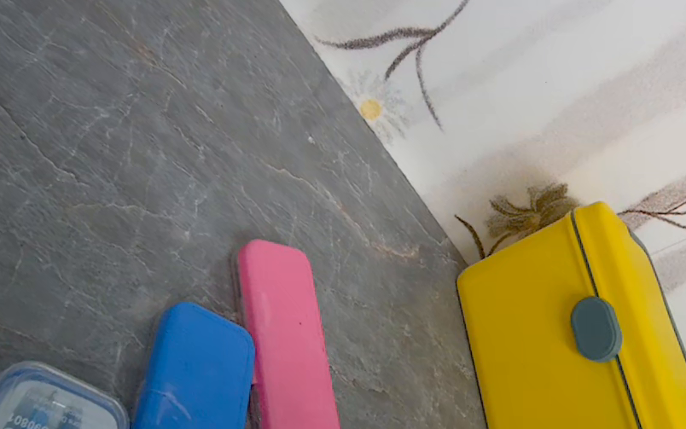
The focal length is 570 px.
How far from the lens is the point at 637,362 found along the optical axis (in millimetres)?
393

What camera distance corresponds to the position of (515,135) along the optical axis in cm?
53.6

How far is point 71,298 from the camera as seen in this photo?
0.253 m

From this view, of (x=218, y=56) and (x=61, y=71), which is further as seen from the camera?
(x=218, y=56)

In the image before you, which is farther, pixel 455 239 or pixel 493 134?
pixel 455 239

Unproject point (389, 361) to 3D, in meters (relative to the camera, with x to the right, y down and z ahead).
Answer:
(0.035, 0.099, 0.401)

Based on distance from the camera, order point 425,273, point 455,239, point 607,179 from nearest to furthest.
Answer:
point 425,273 → point 607,179 → point 455,239

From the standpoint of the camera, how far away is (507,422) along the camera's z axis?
1.463ft

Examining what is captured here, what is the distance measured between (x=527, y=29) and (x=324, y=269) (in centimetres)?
26.9

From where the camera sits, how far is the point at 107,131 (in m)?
0.305

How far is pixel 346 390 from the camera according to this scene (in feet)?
1.168

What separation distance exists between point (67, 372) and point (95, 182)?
0.087m

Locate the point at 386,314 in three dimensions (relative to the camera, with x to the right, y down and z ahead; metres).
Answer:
(0.035, 0.071, 0.423)

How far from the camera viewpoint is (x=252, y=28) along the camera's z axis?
444mm

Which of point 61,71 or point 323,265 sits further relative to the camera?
point 323,265

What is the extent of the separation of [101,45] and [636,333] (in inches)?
15.33

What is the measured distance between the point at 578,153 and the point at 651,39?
108mm

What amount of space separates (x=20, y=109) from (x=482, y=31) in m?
0.363

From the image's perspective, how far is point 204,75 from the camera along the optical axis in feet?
1.246

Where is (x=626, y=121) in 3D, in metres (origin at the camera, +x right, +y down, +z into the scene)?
(0.260, -0.078, 0.506)

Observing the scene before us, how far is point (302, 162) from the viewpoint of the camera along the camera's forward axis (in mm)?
421

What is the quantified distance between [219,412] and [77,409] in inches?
2.44

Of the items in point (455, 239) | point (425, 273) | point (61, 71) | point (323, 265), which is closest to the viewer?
point (61, 71)
